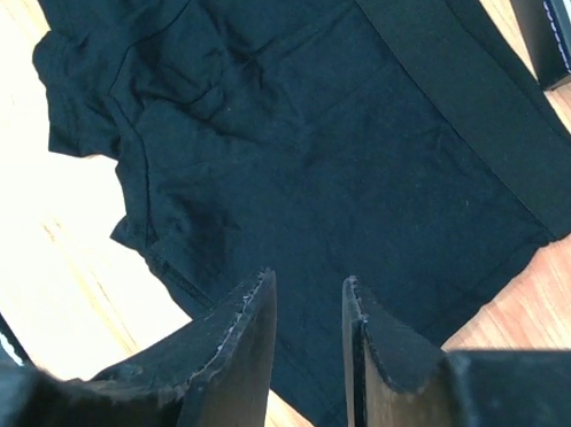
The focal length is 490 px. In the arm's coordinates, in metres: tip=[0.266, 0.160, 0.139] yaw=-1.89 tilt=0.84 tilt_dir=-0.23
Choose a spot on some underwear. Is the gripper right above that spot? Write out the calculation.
Underwear: pixel (302, 92)
Spot straight below the gripper: (341, 245)
Offset right in the image ≈ -0.020 m
Offset up in the image ≈ 0.083 m
Image right, in the arm's axes = (cos(yaw), sin(yaw)) = (cos(-1.89), sin(-1.89)) = (-0.314, -0.949)
Image up, in the arm's axes = (-sin(yaw), cos(yaw)) = (0.949, -0.314)
Move = offset right × image right + offset up × image up = -0.020 × (-0.314, -0.949) + 0.083 × (0.949, -0.314) = (0.085, -0.007) m
Goal = tip + move = (0.266, 0.160) + (0.085, -0.007) = (0.351, 0.153) m
Distance to move = √(0.085² + (-0.007)²) = 0.085 m
Lined up (within 0.02 m)? 0.085 ≥ 0.02, so no
